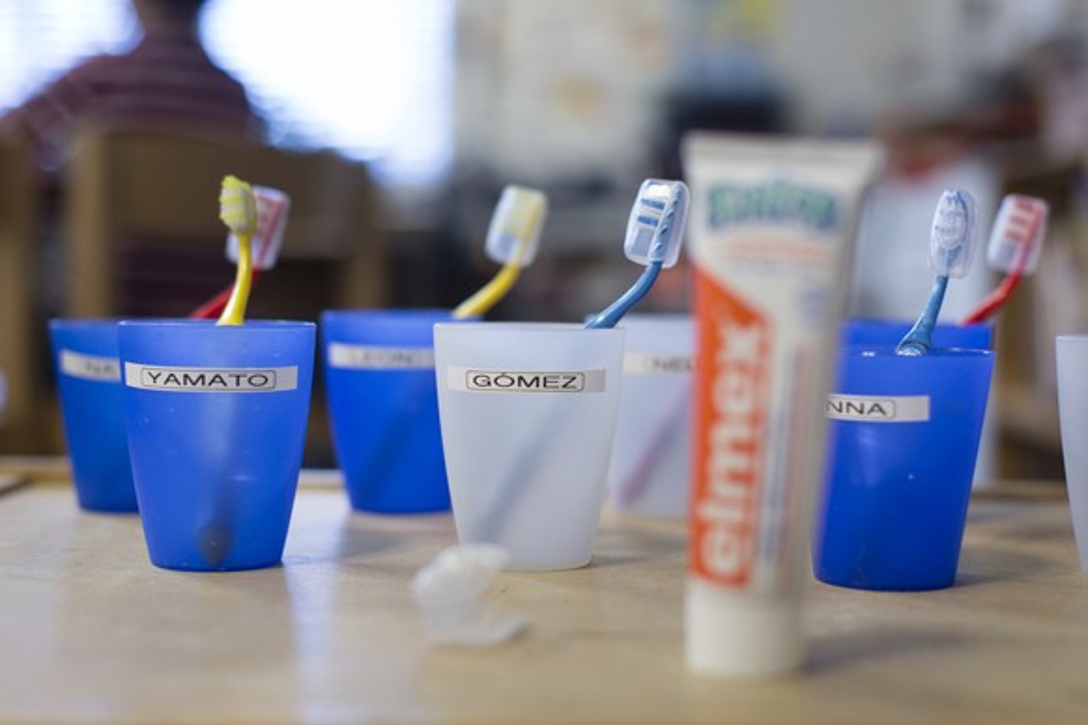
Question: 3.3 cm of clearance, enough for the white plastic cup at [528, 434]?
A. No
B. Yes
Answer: A. No

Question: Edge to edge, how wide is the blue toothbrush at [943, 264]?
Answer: 1.5 cm.

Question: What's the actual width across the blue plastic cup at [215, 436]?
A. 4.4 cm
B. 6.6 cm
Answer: B. 6.6 cm

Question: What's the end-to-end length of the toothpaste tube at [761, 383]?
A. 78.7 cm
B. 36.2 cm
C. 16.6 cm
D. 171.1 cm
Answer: C. 16.6 cm

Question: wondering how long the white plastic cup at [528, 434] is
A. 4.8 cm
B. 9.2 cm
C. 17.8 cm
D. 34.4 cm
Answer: B. 9.2 cm

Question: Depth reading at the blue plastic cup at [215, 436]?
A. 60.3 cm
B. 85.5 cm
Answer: B. 85.5 cm

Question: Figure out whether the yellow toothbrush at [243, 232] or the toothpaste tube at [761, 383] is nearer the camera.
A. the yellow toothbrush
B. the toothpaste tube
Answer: B. the toothpaste tube

